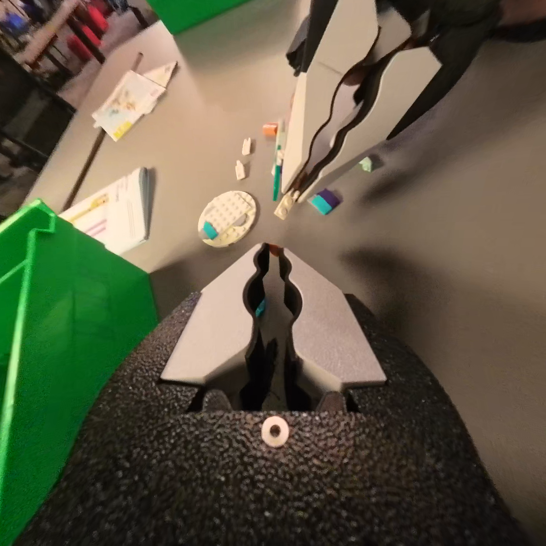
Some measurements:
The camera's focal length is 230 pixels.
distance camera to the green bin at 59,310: 12.7 centimeters
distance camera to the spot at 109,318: 15.7 centimeters
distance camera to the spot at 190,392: 6.1 centimeters
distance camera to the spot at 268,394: 15.3 centimeters
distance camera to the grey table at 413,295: 14.5 centimeters
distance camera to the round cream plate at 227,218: 22.0 centimeters
